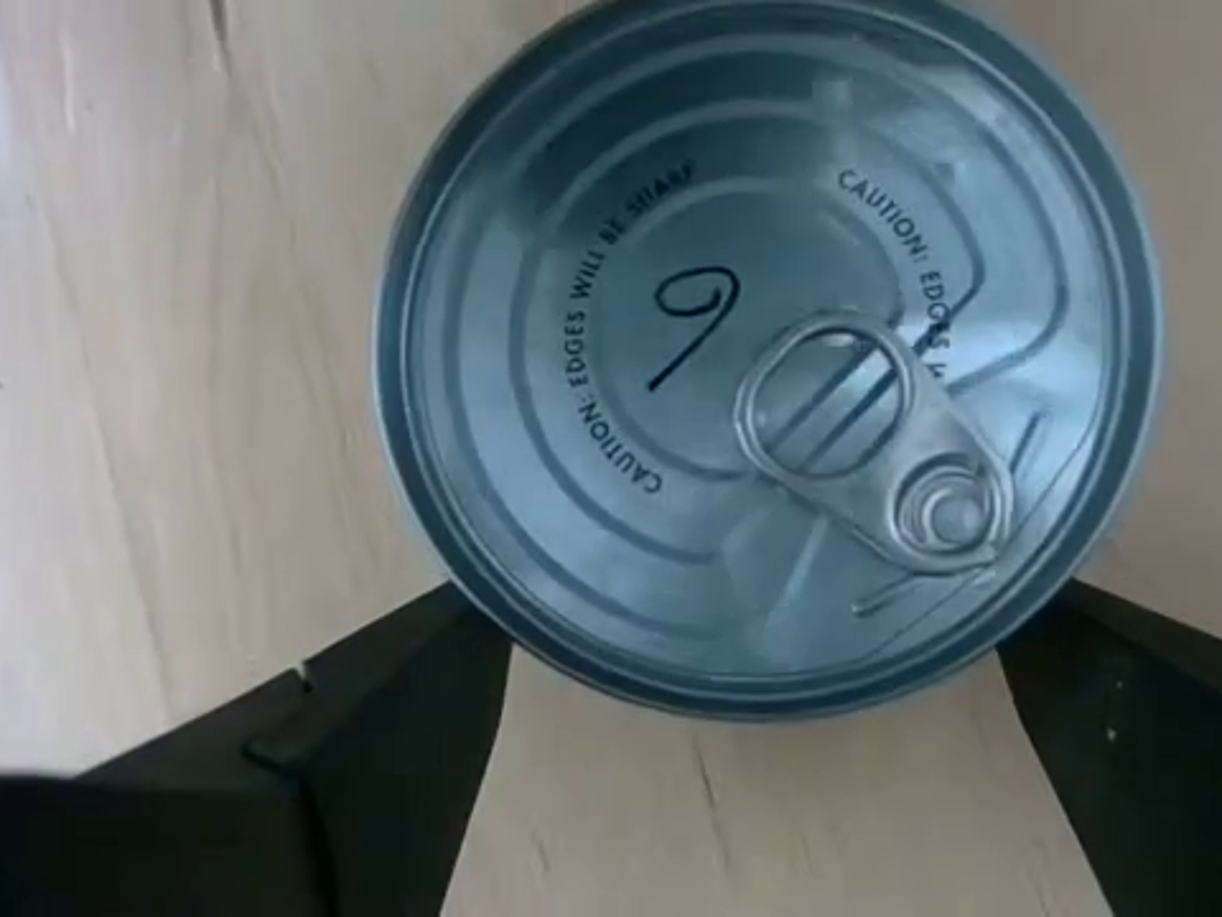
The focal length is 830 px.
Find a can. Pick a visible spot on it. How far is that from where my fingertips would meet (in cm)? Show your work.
Where the fingertips would meet: at (765, 597), depth ≈ 10.9 cm
Can: at (767, 334), depth ≈ 8.0 cm
Forward = object depth − fingertip depth = 8.0 − 10.9 = -2.9 cm
Right of the fingertips ≈ -0.3 cm
Down from the fingertips ≈ -3.0 cm
Total distance = √(forward² + right² + down²) = √((-2.9)² + (-0.3)² + (-3.0)²) = 4.2 cm
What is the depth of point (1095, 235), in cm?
7.6
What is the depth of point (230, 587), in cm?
14.1
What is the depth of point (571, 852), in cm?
12.7
